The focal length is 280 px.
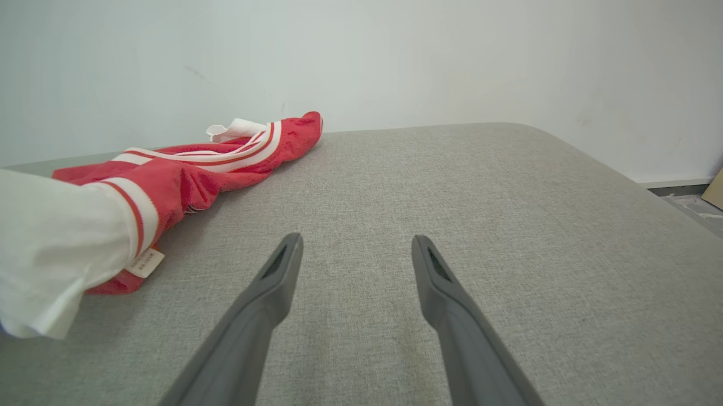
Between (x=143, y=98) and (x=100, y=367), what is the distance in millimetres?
595

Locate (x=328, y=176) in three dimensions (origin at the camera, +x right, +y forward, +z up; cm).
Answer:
(-3.1, 28.7, 2.6)

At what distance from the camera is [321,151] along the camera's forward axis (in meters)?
0.34

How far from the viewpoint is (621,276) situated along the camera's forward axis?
18.2cm

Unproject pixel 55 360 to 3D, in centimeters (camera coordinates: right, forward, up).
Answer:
(-17.1, 14.7, -9.1)

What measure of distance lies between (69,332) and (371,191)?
231 mm

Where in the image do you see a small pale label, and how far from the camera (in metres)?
[146,261], 0.186 metres

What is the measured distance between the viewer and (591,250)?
200 millimetres

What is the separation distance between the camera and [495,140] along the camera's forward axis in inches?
14.63

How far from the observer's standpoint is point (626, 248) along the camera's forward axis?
0.20 m

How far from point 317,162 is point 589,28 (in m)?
0.66

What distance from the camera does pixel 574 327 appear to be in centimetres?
15.5

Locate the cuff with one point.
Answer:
(51, 248)

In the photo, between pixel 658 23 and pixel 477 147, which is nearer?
pixel 477 147

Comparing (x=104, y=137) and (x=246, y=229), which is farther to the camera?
(x=104, y=137)

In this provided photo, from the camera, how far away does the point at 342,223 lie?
0.22m

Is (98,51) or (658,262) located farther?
(98,51)

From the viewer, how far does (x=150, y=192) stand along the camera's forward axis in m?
0.18

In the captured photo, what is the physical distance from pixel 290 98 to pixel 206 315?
51.0cm
